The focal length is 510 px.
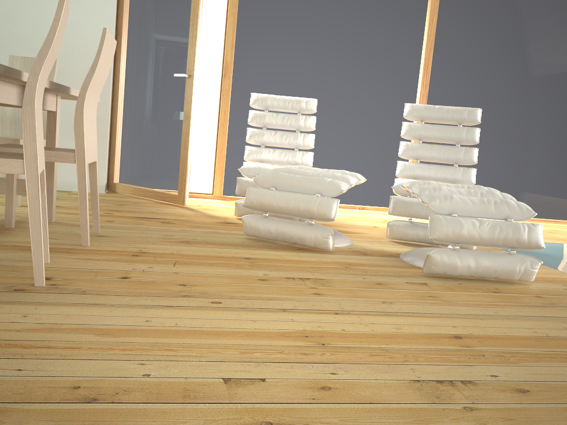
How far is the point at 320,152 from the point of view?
4.84 m

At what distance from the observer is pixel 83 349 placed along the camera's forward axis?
1.33 metres

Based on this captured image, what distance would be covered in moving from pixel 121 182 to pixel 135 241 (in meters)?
1.93

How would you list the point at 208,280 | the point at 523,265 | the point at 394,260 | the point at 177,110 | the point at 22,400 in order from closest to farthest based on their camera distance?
the point at 22,400
the point at 208,280
the point at 523,265
the point at 394,260
the point at 177,110

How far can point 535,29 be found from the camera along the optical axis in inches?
199

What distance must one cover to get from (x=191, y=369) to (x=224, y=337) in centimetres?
23

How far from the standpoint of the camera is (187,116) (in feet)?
12.8

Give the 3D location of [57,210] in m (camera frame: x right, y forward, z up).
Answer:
(-1.48, 3.35, 0.02)

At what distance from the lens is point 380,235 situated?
3.58 m

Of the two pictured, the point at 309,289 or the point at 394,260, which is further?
the point at 394,260

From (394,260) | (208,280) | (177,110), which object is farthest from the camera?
(177,110)

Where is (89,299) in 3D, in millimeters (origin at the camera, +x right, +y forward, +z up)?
(-643, 1709, -288)

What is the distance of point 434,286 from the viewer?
2.31m

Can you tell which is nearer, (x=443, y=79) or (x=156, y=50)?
(x=156, y=50)

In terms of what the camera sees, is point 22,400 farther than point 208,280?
No

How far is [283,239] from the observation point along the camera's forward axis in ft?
9.45

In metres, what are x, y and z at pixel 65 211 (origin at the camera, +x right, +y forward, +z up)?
(-1.41, 3.34, 0.01)

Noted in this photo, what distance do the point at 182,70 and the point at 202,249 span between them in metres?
1.89

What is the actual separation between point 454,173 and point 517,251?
27.7 inches

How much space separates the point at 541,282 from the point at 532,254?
857 mm

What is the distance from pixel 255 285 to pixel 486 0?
422cm

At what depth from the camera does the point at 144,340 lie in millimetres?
1426

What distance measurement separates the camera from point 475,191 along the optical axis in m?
2.71
